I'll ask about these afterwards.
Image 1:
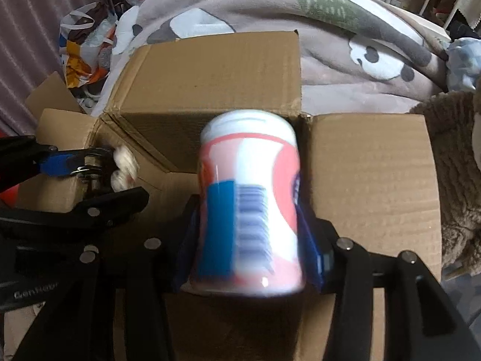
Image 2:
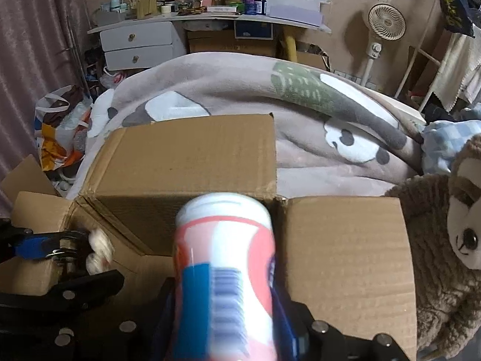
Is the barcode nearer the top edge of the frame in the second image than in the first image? No
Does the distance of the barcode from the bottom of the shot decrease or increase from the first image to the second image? Decrease
